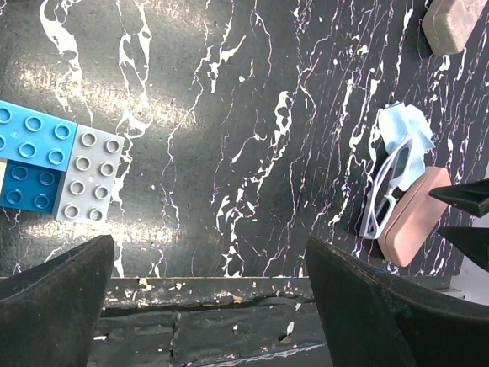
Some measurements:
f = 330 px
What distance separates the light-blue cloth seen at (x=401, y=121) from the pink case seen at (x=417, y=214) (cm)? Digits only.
14
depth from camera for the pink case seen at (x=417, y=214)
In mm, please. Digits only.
474
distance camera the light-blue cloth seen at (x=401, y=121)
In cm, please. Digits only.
44
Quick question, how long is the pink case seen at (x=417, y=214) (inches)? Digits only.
7
